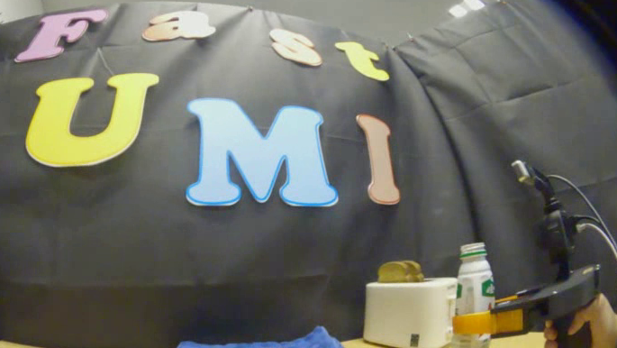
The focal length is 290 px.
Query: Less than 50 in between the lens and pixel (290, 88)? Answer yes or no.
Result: Yes.
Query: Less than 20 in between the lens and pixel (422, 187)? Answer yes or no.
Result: No.
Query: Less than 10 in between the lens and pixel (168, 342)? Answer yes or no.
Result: No.
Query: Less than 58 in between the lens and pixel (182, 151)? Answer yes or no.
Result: Yes.
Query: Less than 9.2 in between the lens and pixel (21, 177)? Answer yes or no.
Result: No.
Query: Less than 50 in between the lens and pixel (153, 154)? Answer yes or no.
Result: Yes.
